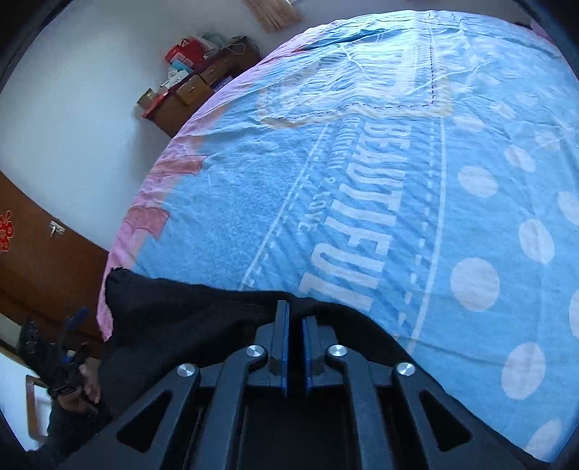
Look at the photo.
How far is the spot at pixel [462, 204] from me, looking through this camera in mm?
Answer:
107
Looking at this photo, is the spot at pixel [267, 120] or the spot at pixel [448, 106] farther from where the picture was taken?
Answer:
spot at pixel [267, 120]
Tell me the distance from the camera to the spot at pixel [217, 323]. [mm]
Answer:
140
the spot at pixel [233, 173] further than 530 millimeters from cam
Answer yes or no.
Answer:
no
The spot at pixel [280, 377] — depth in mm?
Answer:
67
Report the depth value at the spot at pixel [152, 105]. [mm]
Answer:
1340
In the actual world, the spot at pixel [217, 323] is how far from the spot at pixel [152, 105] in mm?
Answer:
2098
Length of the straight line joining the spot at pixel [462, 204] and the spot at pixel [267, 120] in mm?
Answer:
272
